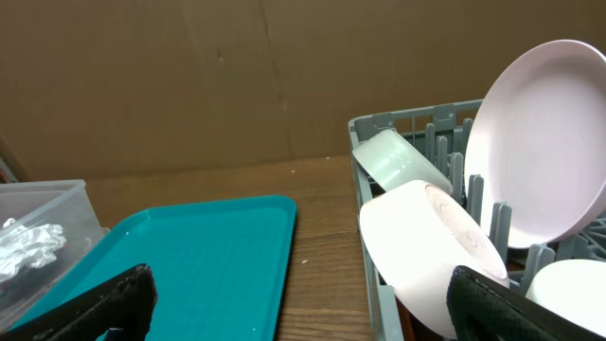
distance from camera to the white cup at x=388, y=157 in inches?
11.8 inches.
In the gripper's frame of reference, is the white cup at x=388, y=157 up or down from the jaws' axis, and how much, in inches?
Down: 1.7 inches.
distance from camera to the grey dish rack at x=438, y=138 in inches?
15.3 inches.
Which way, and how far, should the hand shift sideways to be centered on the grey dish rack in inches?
Right: 6.8 inches.
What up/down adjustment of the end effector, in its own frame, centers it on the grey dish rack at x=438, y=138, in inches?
Down: 2.2 inches.
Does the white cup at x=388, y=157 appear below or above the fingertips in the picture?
Above.
